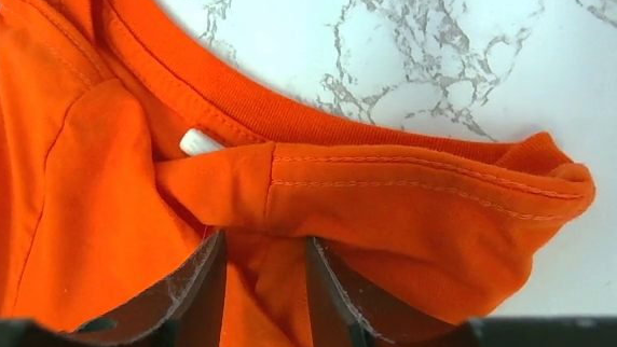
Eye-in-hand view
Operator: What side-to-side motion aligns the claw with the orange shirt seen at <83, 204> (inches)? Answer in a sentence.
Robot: To line the gripper up with the orange shirt seen at <83, 204>, it needs to move 3.0 inches left.
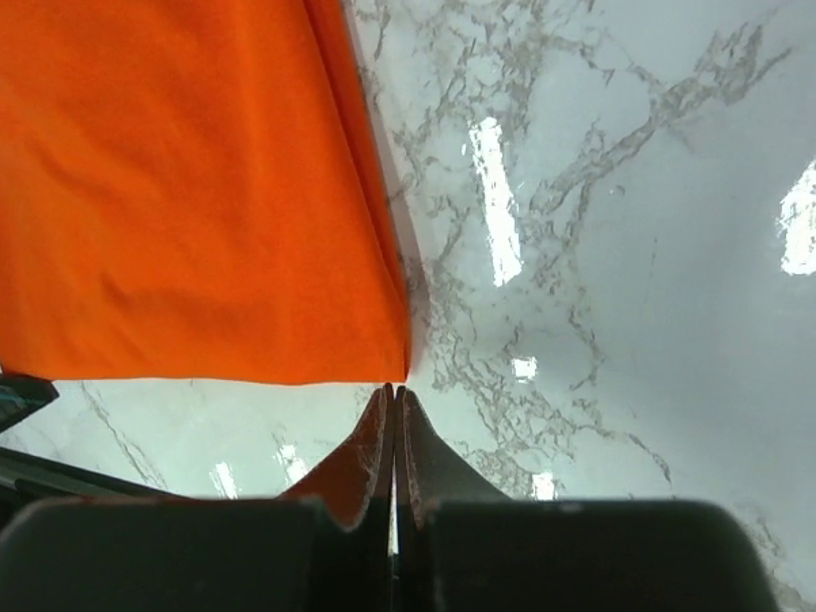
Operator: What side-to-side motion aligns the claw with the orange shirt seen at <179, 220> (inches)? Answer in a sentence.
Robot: To line the gripper up with the orange shirt seen at <179, 220>, it needs to move 3.1 inches left.
